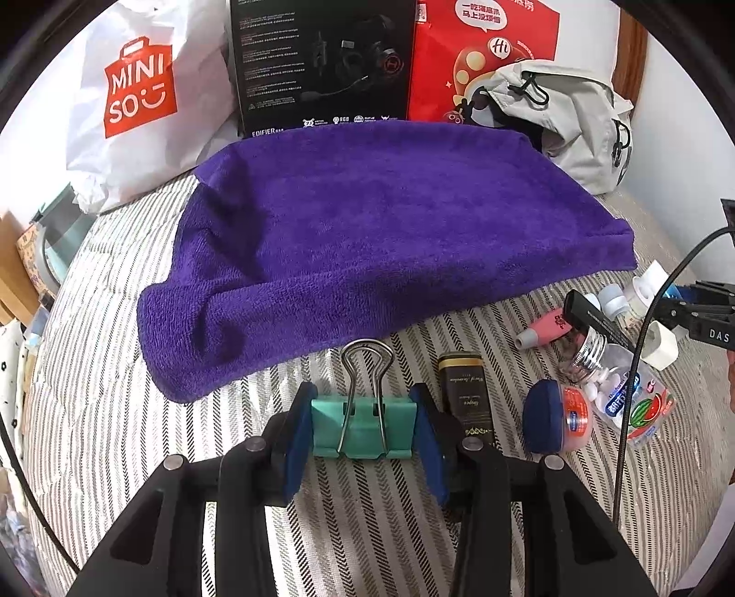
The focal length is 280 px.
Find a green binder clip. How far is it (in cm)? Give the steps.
Location: (361, 428)
Edge pixels: (314, 399), (409, 399)
Span in pixels = 409 - 314 = 95 px
Physical span ≈ 3.7 cm
Distance from the camera = focal length * physical span / span in pixels = 280 * 3.7 / 95 = 10.9 cm
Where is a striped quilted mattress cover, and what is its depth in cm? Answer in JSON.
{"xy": [363, 527], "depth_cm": 9.3}
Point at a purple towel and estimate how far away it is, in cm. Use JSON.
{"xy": [315, 239], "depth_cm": 17.8}
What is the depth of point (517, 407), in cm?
12.2
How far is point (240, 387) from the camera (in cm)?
12.7
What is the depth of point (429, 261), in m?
0.124
